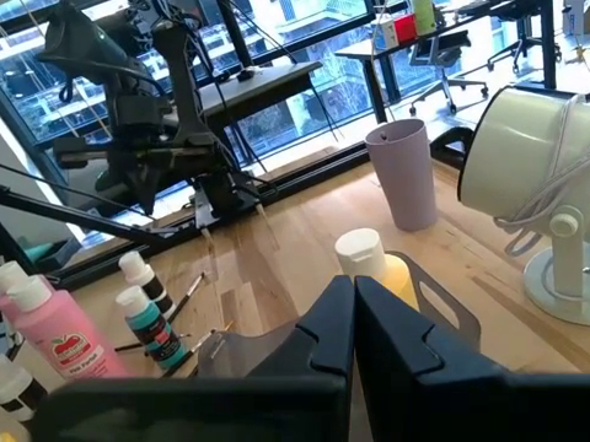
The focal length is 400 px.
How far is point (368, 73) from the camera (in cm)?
253.9
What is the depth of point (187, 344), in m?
0.48
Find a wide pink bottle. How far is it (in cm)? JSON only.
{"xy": [59, 330], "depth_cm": 36.3}
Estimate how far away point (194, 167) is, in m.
0.67
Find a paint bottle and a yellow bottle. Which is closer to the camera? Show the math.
Paint bottle: at (149, 325), depth: about 42.4 cm
Yellow bottle: at (365, 262), depth: about 22.5 cm
Depths: 22.5 < 42.4
Closer: yellow bottle
